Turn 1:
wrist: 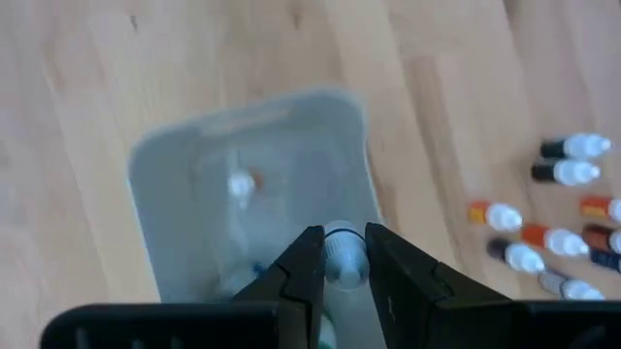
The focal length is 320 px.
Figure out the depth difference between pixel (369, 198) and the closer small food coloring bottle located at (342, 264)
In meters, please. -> 0.165 meters
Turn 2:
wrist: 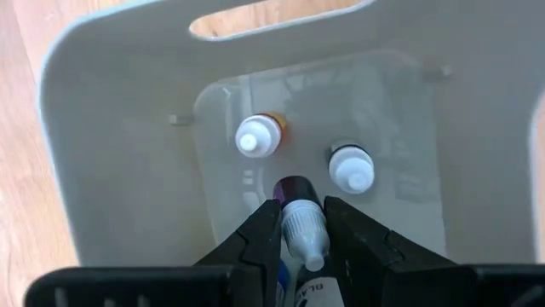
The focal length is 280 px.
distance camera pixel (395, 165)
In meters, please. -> 0.140 meters
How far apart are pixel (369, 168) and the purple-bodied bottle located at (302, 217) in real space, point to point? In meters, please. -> 0.044 meters
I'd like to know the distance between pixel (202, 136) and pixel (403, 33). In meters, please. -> 0.112 meters
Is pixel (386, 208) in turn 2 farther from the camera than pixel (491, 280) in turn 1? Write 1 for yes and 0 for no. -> 0
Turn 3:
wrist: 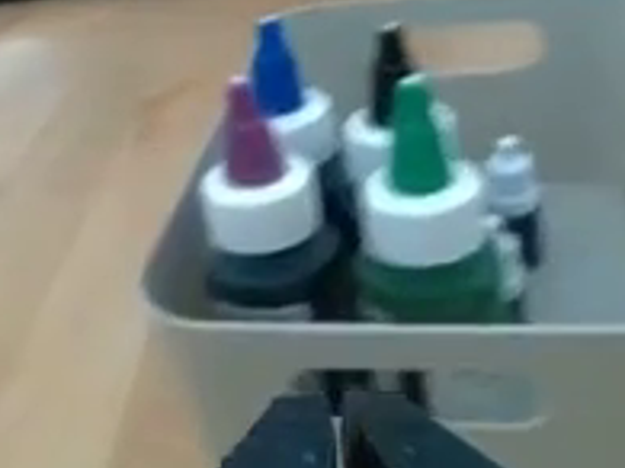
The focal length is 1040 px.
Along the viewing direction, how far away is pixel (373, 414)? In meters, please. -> 0.098 meters
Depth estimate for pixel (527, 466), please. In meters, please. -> 0.248 meters
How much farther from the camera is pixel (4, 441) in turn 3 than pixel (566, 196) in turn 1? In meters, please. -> 0.080 meters
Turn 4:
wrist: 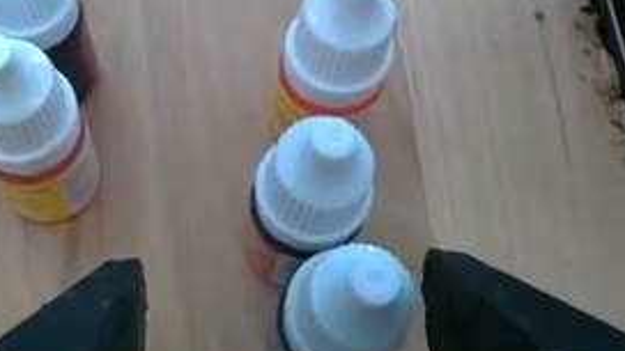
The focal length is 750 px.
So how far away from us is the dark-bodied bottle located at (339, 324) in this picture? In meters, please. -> 0.102 meters
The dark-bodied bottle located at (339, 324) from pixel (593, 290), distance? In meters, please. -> 0.069 meters
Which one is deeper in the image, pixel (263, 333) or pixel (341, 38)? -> Pixel (263, 333)
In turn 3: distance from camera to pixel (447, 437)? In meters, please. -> 0.092 meters
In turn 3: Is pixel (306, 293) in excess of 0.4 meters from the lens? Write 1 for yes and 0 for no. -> 0
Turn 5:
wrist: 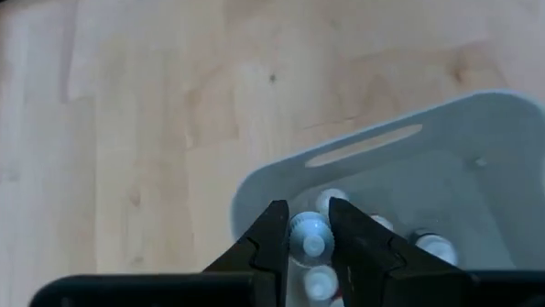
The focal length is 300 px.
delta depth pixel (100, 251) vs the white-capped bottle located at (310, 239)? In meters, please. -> 0.178 meters
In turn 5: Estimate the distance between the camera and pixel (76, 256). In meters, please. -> 0.269 meters
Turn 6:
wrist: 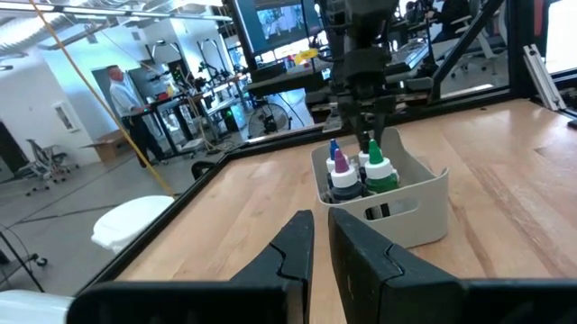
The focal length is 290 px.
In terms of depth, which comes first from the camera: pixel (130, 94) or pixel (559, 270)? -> Pixel (559, 270)
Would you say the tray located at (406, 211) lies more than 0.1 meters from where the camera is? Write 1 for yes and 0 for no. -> 1
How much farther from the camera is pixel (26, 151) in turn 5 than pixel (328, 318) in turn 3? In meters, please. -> 0.062 meters
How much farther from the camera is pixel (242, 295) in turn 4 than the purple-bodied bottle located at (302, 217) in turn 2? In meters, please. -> 0.047 meters
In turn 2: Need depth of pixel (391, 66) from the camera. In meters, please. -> 0.132 meters
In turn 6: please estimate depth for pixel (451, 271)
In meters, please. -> 0.285 meters
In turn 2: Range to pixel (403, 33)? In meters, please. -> 0.129 meters
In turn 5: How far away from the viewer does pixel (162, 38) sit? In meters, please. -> 0.296 meters
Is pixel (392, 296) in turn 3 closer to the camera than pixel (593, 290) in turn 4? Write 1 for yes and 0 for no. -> 0
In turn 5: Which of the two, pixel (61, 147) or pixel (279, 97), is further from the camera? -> Pixel (61, 147)
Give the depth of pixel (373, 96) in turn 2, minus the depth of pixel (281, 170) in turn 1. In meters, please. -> -0.118 meters
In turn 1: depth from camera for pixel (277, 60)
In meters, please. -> 0.254 meters
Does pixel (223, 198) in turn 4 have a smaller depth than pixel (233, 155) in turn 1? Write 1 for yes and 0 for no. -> 1
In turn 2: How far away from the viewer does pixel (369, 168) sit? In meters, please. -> 0.120 meters
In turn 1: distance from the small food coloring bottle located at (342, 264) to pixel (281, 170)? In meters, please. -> 0.170 meters
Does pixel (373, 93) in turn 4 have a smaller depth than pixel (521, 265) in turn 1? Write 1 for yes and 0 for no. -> 1
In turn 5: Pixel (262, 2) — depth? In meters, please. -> 0.268 meters
